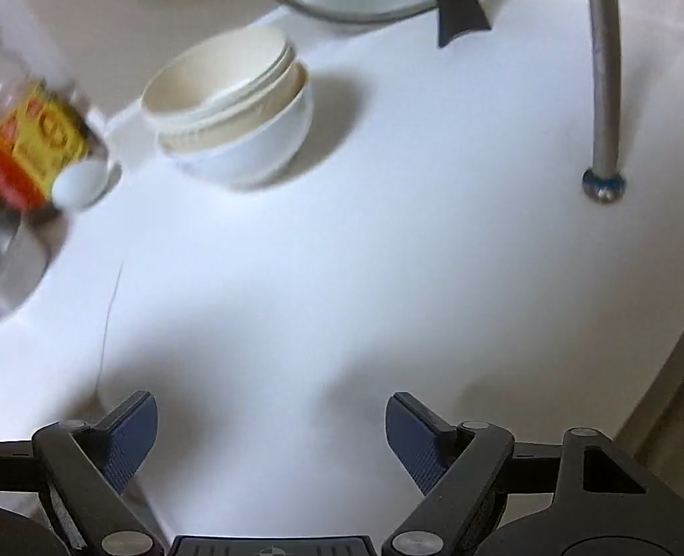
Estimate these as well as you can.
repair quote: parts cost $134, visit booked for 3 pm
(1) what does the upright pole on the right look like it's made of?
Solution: it looks like metal.
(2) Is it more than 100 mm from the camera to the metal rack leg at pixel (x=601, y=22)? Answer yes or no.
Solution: yes
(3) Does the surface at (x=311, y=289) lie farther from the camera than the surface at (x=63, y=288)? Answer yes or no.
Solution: no
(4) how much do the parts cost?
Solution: $134
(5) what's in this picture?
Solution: a robot gripper's view of a white countertop-like surface with some stacked bowls, a labelled bottle and a few other items around the edges.
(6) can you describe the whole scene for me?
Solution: a dark two-fingered gripper is open over a mostly empty white surface. there's a stack of pale bowls near the top, with a bottle with a red and yellow label and a white rounded object off to the left. a grey pole comes down to the surface on the right, and part of a round item with a dark handle-like piece shows at the top edge.
